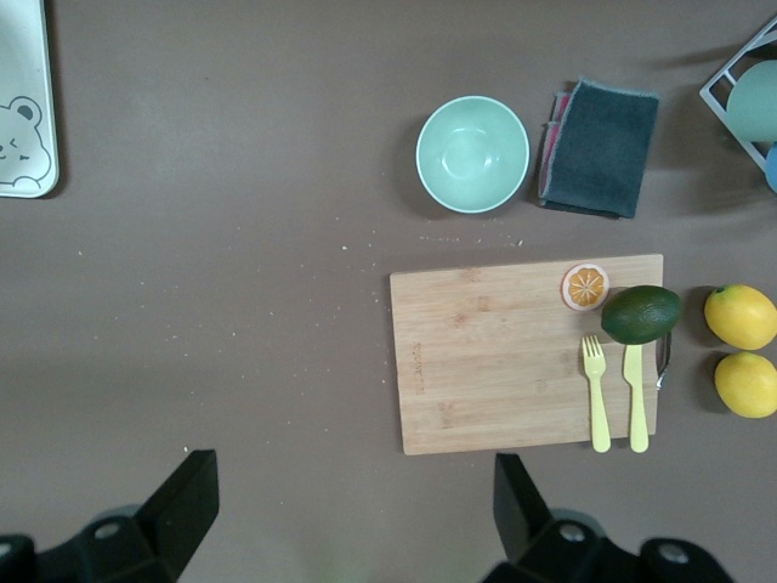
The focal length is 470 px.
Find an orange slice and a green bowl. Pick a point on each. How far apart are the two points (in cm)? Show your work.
Orange slice: at (586, 282), depth: about 55.7 cm
Green bowl: at (474, 142), depth: about 53.1 cm
Gap across the image: about 21.0 cm
Depth gap = 55.7 - 53.1 = 2.6 cm
Straight-line distance = sqrt(gap across the image^2 + depth gap^2) = sqrt(21.0^2 + 2.6^2) = 21.2 cm
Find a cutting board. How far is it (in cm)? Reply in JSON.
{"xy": [492, 377], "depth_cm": 58.4}
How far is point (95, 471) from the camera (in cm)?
62.0
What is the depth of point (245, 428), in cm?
61.0
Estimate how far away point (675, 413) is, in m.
0.612
